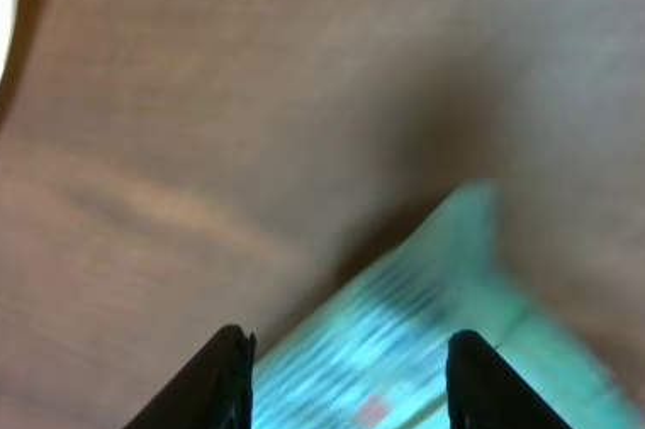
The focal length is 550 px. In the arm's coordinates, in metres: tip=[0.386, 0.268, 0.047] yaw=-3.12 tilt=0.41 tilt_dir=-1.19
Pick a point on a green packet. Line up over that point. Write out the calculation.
Green packet: pixel (352, 395)
Going straight down, the gripper lands at: (392, 281)
Offset right in the picture ≈ -0.010 m
Offset up in the picture ≈ -0.030 m
Picture right, in the arm's axes = (cos(yaw), sin(yaw)) = (cos(-3.12), sin(-3.12)) = (-1.000, -0.022)
Picture up, in the arm's axes = (-sin(yaw), cos(yaw)) = (0.022, -1.000)
Move = offset right × picture right + offset up × picture up = -0.010 × (-1.000, -0.022) + (-0.030) × (0.022, -1.000) = (0.009, 0.030) m
New position = tip + move = (0.386, 0.268) + (0.009, 0.030) = (0.395, 0.298) m
Distance to move = √(0.009² + 0.030²) = 0.031 m
Lined up before moving (within 0.02 m)? 0.031 ≥ 0.02, so no
